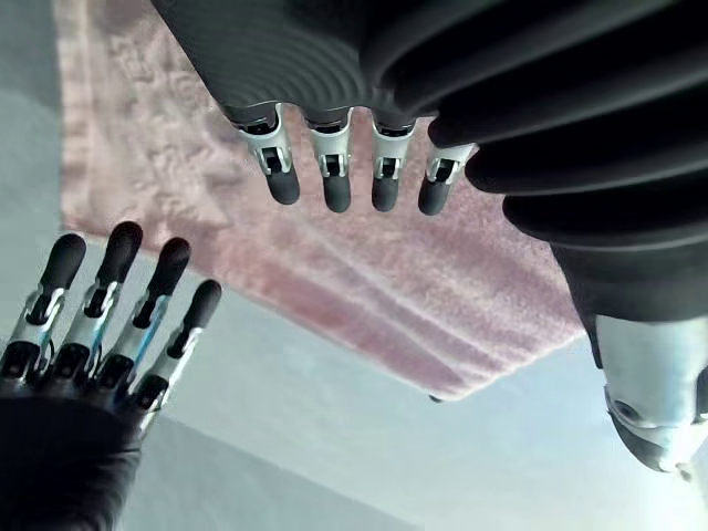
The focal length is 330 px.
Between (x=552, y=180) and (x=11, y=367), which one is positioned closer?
(x=552, y=180)

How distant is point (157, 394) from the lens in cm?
17.0

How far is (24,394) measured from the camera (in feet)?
0.53

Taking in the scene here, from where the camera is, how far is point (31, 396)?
6.34 inches

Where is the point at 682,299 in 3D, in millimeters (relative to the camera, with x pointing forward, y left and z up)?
(101, -96, -7)

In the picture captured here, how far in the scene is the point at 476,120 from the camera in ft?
0.21

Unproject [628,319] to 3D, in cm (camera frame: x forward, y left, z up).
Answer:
(11.6, -9.2, -1.5)

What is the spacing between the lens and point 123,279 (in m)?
0.18

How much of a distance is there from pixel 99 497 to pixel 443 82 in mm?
207

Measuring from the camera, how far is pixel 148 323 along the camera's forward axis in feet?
0.59

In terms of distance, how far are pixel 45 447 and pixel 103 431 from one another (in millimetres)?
22

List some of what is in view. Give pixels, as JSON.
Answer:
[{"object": "towel", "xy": [365, 287]}]

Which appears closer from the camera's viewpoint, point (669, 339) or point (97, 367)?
point (669, 339)

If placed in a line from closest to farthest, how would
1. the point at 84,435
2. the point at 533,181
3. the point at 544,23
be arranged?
the point at 544,23, the point at 533,181, the point at 84,435

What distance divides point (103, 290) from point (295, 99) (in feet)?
0.54

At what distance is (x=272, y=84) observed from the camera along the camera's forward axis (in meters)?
0.08

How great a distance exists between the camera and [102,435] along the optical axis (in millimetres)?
161

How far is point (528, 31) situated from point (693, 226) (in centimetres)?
5.3
